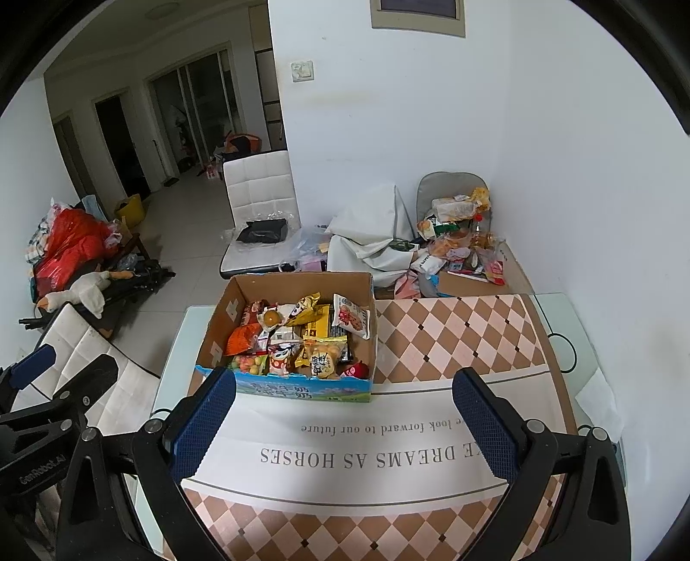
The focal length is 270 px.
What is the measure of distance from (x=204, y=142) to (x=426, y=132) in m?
3.887

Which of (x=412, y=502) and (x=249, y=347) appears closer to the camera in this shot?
(x=412, y=502)

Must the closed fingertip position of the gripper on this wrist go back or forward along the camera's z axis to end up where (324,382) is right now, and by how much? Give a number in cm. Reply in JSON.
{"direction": "forward", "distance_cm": 28.5}

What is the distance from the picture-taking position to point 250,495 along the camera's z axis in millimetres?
362

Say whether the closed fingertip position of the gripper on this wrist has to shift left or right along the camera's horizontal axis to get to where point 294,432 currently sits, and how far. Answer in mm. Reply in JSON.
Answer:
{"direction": "left", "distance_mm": 94}

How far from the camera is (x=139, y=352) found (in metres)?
1.380

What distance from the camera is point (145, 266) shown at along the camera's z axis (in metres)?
1.628

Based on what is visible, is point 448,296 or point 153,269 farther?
point 153,269

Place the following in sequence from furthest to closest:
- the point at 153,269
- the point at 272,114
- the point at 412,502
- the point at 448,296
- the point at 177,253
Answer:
the point at 272,114 > the point at 177,253 > the point at 153,269 > the point at 448,296 > the point at 412,502

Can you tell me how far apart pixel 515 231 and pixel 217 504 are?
1.329m

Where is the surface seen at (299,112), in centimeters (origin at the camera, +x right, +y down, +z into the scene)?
(-18.4, -75.2, 92.0)

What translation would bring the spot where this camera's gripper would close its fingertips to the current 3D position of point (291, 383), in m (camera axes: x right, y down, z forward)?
(-0.089, 0.119, 0.300)

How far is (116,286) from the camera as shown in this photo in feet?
4.454

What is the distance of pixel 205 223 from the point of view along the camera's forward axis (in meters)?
2.391

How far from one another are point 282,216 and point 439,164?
2.888 ft

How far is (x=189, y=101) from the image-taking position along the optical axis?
2.742 meters

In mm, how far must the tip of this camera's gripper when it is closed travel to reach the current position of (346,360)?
403

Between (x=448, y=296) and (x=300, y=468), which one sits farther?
(x=448, y=296)

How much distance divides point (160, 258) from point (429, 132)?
7.891 ft

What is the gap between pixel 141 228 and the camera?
8.411 ft

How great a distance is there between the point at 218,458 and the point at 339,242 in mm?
929

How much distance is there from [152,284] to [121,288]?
296 millimetres

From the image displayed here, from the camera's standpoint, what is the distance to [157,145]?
118.37 inches

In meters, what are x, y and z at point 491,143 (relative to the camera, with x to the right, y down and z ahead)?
(0.671, -0.675, 0.934)

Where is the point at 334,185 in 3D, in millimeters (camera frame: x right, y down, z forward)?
(-45, -499, 1182)

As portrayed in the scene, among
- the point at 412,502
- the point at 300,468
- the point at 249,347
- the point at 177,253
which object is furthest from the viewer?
the point at 177,253

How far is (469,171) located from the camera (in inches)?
41.84
